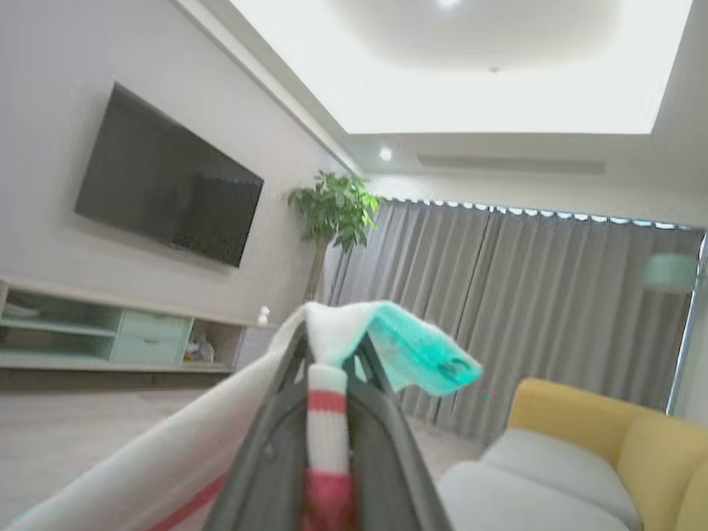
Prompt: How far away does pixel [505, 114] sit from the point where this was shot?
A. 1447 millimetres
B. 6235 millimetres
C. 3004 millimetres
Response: C

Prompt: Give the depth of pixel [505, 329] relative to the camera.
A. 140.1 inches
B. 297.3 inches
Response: A

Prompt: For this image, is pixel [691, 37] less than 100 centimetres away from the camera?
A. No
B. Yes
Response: A

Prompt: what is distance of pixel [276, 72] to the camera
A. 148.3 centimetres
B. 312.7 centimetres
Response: B

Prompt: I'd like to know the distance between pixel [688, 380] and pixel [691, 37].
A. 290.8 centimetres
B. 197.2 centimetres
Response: B

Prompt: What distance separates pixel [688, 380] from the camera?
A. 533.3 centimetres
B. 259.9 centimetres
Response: B

